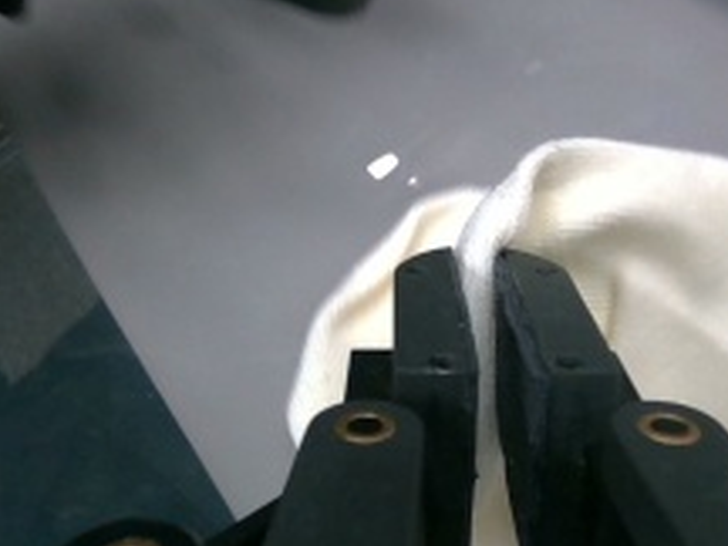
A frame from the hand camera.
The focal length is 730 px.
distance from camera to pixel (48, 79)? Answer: 8.9 in
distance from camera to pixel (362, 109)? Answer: 7.4 in
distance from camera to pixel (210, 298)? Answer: 6.7 in
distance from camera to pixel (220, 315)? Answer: 6.6 in
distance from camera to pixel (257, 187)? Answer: 7.2 in
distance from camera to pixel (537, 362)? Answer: 2.9 in
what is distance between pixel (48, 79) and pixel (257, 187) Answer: 3.5 in
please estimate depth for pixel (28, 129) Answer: 8.5 in
